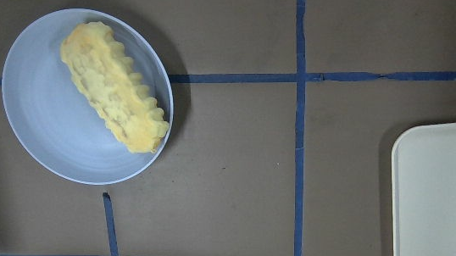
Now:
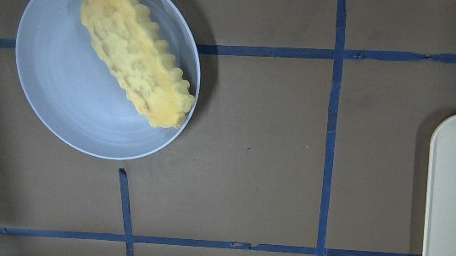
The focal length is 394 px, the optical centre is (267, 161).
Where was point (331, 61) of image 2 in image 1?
[294, 84]
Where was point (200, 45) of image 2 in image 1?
[173, 75]
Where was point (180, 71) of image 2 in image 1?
[154, 100]
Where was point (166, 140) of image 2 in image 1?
[144, 164]
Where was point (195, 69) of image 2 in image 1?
[168, 97]
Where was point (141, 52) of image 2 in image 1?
[117, 84]
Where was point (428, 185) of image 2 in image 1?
[393, 194]
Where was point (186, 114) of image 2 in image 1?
[162, 139]
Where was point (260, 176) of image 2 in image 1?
[236, 194]
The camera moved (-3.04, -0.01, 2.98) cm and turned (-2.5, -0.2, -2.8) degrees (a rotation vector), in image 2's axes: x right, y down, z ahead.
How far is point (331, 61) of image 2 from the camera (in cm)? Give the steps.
In image 1: (294, 84)
Lens distortion: small
Without the rotation = (294, 84) rotated by (2.5, 0.2, 2.8) degrees = (300, 67)
Shift in x = 300 - 331 = -31 px
Pixels from centre = 300 - 267 = 33 px
Depth = (focal length * move right - pixels from centre * move ahead) / shift = (394 * (-3.04) - 33 * 2.98) / (-31) = (-1197.76 - 98.34) / (-31) = -1296.1 / (-31) = 41.8 cm
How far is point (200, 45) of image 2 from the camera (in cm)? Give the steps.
In image 1: (173, 75)
Lens distortion: small
Without the rotation = (173, 75) rotated by (2.5, 0.2, 2.8) degrees = (178, 52)
Shift in x = 178 - 200 = -22 px
Pixels from centre = 178 - 267 = -89 px
Depth = (focal length * move right - pixels from centre * move ahead) / shift = (394 * (-3.04) - (-89) * 2.98) / (-22) = (-1197.76 - (-265.22)) / (-22) = -932.54 / (-22) = 42.4 cm
